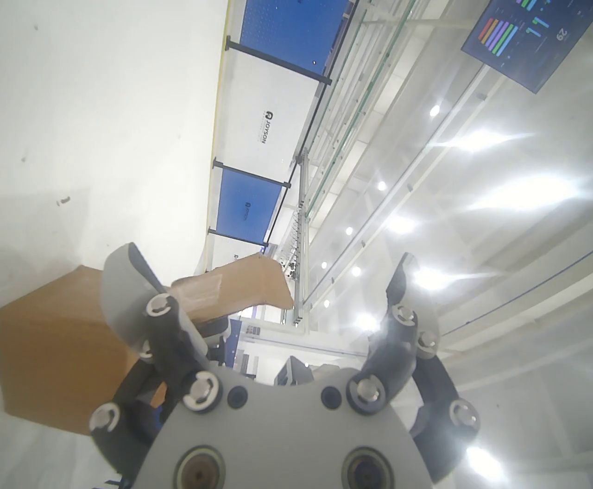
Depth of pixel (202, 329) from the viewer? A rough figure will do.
1 foot
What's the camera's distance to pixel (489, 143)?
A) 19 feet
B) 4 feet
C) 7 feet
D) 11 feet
D)
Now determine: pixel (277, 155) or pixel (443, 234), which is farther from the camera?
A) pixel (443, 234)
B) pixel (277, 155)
A)
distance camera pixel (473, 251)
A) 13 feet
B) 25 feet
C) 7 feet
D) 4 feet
A)
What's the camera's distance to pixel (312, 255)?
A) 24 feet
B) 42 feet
A)
